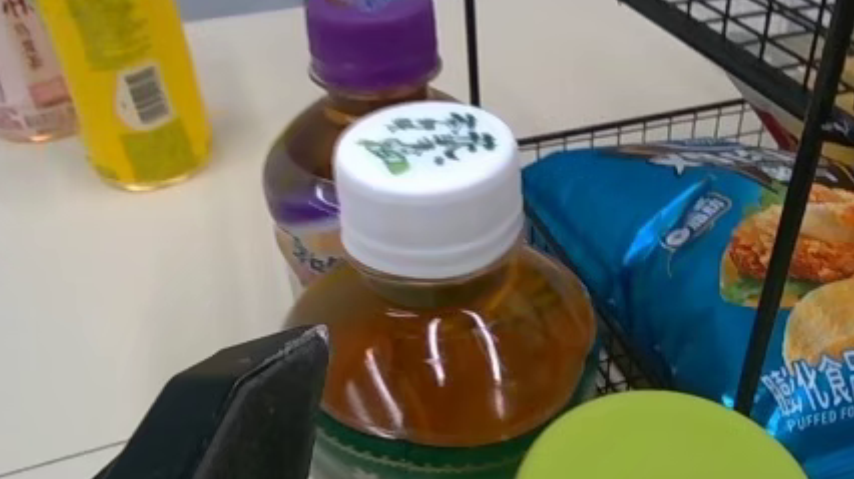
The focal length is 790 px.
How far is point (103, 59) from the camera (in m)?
0.346
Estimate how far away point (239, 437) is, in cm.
7.2
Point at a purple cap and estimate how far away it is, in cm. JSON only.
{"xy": [369, 25], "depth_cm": 16.9}
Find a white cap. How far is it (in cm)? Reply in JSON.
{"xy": [423, 173], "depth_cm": 12.0}
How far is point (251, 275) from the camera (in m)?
0.342
